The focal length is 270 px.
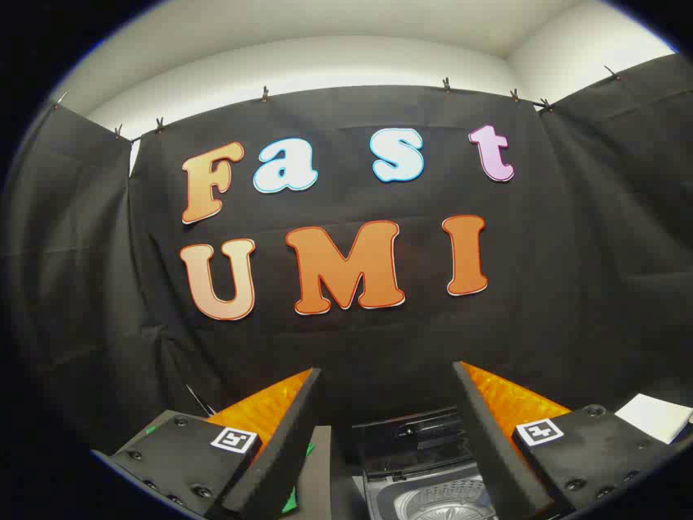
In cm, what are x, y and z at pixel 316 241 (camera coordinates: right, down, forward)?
(-10.2, -7.0, 88.5)

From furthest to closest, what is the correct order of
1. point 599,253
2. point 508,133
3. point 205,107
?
point 205,107 > point 508,133 > point 599,253

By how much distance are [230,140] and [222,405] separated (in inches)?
51.47

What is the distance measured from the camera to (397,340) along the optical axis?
872 millimetres

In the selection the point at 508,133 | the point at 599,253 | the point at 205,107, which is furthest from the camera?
the point at 205,107

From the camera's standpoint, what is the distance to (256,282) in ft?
2.964

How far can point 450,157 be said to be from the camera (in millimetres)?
855

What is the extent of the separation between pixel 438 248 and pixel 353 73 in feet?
3.062

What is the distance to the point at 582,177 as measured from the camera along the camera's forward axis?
2.353 ft

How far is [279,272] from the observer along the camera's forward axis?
0.896m

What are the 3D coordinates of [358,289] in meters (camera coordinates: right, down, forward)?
(0.039, 0.113, 0.880)

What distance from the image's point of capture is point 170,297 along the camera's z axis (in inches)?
36.94

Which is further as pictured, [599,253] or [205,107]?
[205,107]

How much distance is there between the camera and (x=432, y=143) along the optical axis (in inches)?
33.89

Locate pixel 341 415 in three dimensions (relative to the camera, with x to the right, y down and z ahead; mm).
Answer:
(-43, 694, 888)

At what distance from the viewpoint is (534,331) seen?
0.824 metres

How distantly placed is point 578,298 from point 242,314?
4.392 feet

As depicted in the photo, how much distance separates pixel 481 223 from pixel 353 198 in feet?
1.511

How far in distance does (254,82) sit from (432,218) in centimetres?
107.6

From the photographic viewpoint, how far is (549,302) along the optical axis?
0.815m

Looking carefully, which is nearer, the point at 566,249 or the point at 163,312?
the point at 566,249

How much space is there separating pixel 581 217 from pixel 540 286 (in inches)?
15.26

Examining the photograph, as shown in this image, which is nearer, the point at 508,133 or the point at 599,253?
the point at 599,253
